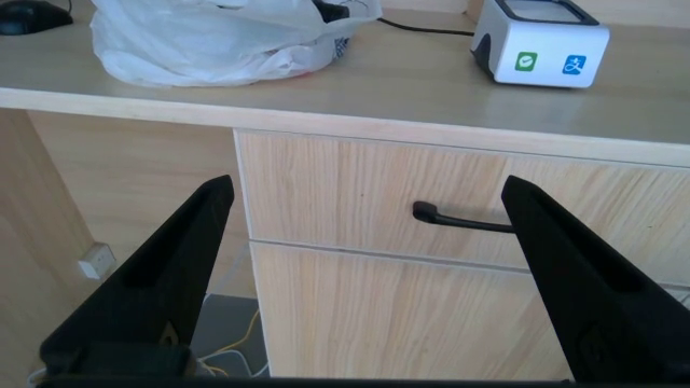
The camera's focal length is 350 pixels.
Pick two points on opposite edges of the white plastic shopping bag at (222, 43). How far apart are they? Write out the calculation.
True size ≈ 23.9 cm
Edge pixels: (94, 43), (347, 43)
Size in pixels = 347 - 94 = 253 px
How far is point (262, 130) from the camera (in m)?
0.297
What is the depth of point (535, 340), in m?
0.445
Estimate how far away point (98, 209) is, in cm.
106.2
